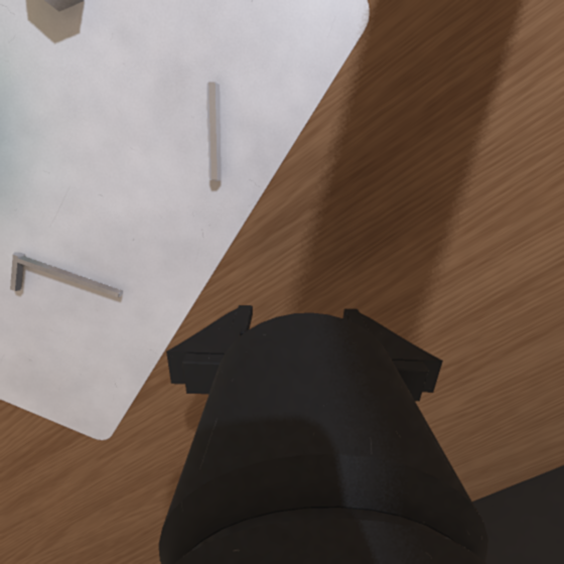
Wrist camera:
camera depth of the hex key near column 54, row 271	185 mm
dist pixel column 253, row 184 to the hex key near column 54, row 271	147 mm
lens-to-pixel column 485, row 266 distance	194 mm
